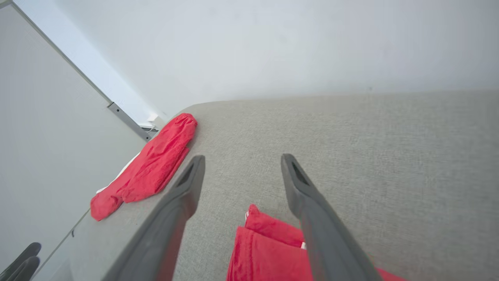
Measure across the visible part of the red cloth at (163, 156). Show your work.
Actual size: about 27.4 cm
Opposite edges: (102, 218), (197, 123)
Size in the image = sqrt((197 - 102)^2 + (218 - 123)^2) = 134 px
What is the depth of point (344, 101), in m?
0.320
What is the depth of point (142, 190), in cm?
34.1
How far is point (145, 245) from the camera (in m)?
0.058
